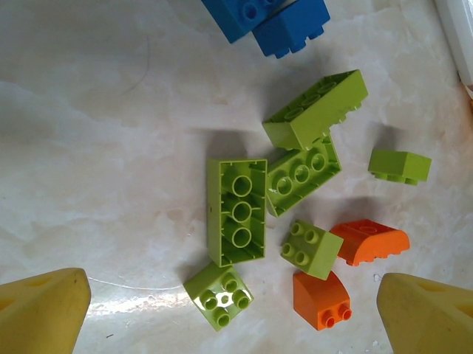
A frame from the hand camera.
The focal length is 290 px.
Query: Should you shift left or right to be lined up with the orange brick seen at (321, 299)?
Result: right
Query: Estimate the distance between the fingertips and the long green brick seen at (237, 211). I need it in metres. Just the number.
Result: 0.088
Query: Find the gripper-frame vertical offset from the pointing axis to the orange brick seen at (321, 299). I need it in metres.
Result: down: 0.100
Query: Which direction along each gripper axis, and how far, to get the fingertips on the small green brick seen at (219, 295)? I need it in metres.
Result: left: 0.009 / down: 0.072 / forward: 0.061
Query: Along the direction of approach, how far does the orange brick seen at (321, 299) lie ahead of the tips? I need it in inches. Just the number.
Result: 3.3
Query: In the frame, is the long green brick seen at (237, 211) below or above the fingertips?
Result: above
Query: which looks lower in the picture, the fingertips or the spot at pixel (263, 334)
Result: the spot at pixel (263, 334)
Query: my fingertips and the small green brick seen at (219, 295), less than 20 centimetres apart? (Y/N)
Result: Y
